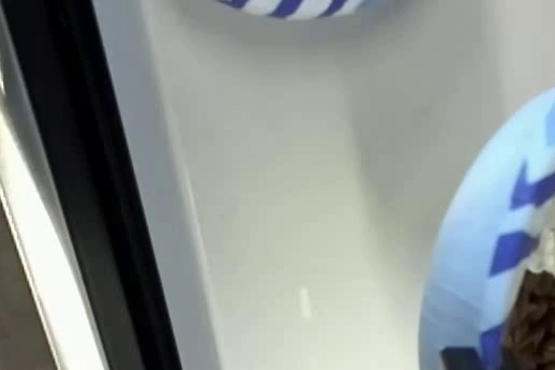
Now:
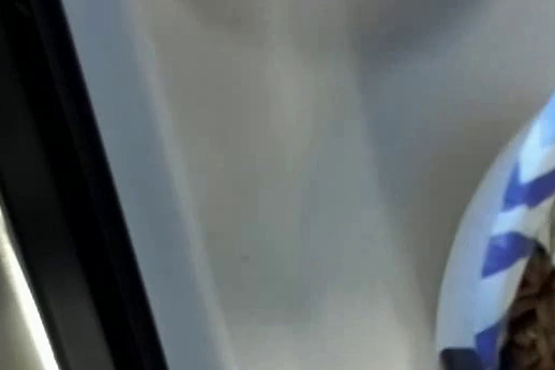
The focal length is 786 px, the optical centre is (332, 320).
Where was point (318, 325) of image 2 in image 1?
[276, 261]
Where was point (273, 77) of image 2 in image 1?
[250, 89]
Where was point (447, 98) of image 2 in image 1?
[374, 103]
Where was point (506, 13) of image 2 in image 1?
[421, 42]
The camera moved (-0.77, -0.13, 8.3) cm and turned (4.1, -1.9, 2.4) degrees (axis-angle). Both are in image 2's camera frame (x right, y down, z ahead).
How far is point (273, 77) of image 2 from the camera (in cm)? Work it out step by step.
In image 1: (250, 89)
Lens distortion: small
Without the rotation = (250, 89) rotated by (-4.1, 1.9, -2.4) degrees = (269, 153)
Disparity in y = 153 − 77 = 76 px
Pixels from centre = 153 − 320 = -167 px
Depth = (focal length × move down − pixels from centre × move ahead) ÷ disparity = (786 × (-0.13) − (-167) × 8.3) ÷ 76 = (-102.18 − (-1386.1)) ÷ 76 = 1283.92 ÷ 76 = 16.9 cm
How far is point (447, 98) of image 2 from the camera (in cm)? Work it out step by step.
In image 1: (374, 103)
Lens distortion: small
Without the rotation = (374, 103) rotated by (-4.1, 1.9, -2.4) degrees = (391, 160)
Disparity in y = 160 − 98 = 62 px
Pixels from centre = 160 − 320 = -160 px
Depth = (focal length × move down − pixels from centre × move ahead) ÷ disparity = (786 × (-0.13) − (-160) × 8.3) ÷ 62 = (-102.18 − (-1328)) ÷ 62 = 1225.82 ÷ 62 = 19.8 cm
